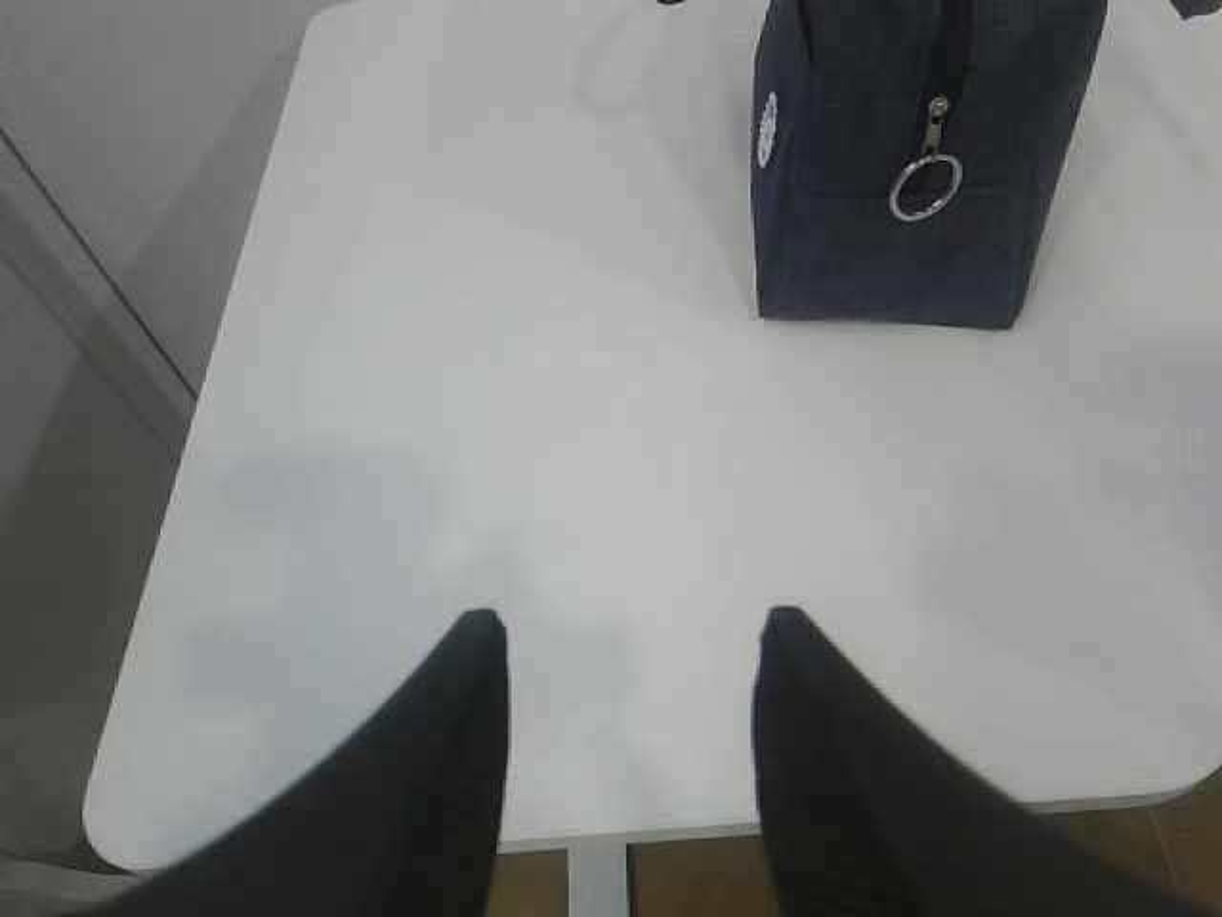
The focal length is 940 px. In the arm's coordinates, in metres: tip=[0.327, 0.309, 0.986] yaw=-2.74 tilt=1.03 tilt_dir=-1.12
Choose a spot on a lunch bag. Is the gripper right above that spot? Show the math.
Lunch bag: at (898, 172)
Spot straight below the gripper: below the picture
Error right in the picture ≈ 0.101 m
Error up in the picture ≈ 0.273 m
Picture right, in the arm's axes = (cos(yaw), sin(yaw)) = (cos(-2.74), sin(-2.74)) = (-0.920, -0.391)
Picture up, in the arm's axes = (-sin(yaw), cos(yaw)) = (0.391, -0.920)
Move = error right × picture right + error up × picture up = 0.101 × (-0.920, -0.391) + 0.273 × (0.391, -0.920) = (0.014, -0.291) m
Target = tip + move = (0.327, 0.309) + (0.014, -0.291) = (0.341, 0.018) m
Length of the move = √(0.014² + (-0.291)²) = 0.291 m
Lined up (within 0.02 m)? 0.291 ≥ 0.02, so no
